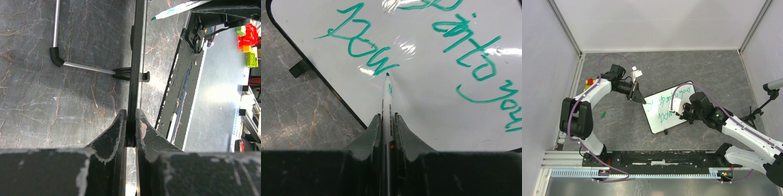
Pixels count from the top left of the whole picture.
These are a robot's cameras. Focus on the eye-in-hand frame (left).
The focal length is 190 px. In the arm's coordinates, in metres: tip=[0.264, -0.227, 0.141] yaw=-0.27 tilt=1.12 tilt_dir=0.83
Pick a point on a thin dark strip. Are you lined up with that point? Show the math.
Thin dark strip: pixel (136, 49)
Going straight down, the gripper lands at: (59, 108)
Offset right in the picture ≈ -0.020 m (measured in the arm's xy plane; from this camera angle, the point appears right of the landing spot)
Offset up in the picture ≈ 0.042 m
Picture right, in the arm's axes = (cos(yaw), sin(yaw)) = (cos(-0.27), sin(-0.27)) = (0.964, -0.267)
Picture up, in the arm's axes = (-sin(yaw), cos(yaw)) = (0.267, 0.964)
Move = offset right × picture right + offset up × picture up = -0.020 × (0.964, -0.267) + 0.042 × (0.267, 0.964) = (-0.008, 0.046) m
Target = tip + move = (0.264, -0.227) + (-0.008, 0.046) = (0.256, -0.181) m
Distance to move = √((-0.008)² + 0.046²) = 0.047 m
Lined up (within 0.02 m)? 0.047 ≥ 0.02, so no
